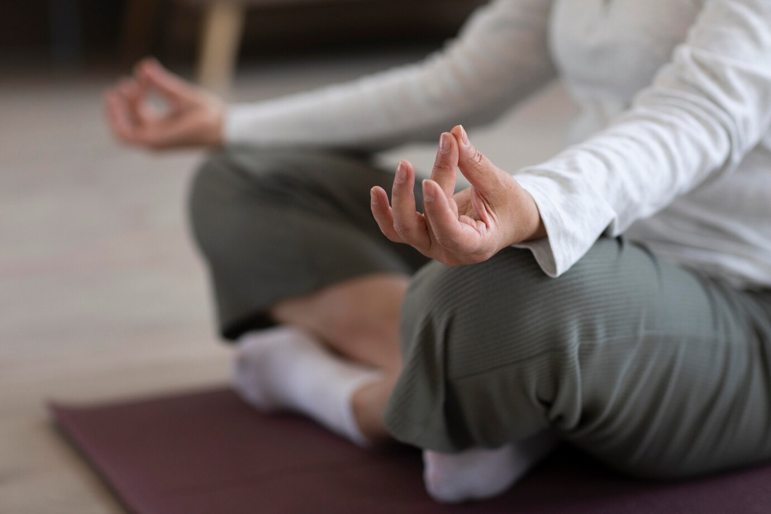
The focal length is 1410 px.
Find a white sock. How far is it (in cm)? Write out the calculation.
Pixel: (299, 378)
Endpoints: (236, 349), (367, 440)
Apparent size = √((367 - 236)² + (440 - 349)²) = 160 px
Real size ≈ 17.0 cm
Distance from the camera = focal length · real size / apparent size = 1410 · 17.0 / 160 = 149.8 cm
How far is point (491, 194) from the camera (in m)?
1.047
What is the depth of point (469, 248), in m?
1.031
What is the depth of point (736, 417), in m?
1.232
